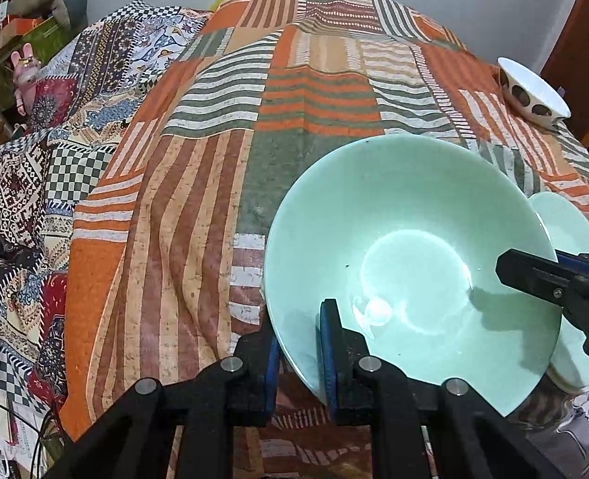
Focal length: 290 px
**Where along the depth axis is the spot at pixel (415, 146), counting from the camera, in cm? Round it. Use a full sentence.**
The spot at pixel (415, 146) has a depth from the camera of 14 centimeters.

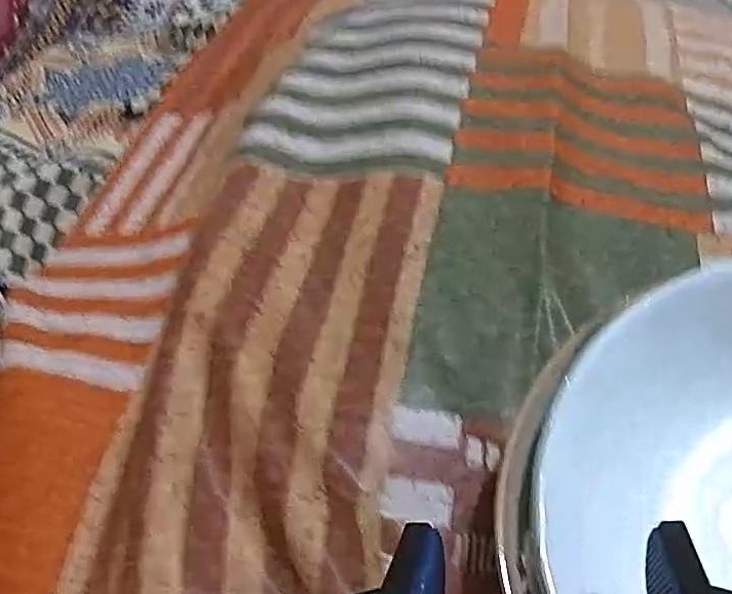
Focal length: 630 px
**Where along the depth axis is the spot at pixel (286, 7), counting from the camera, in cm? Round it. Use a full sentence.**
The spot at pixel (286, 7) has a depth from the camera of 47 centimeters.

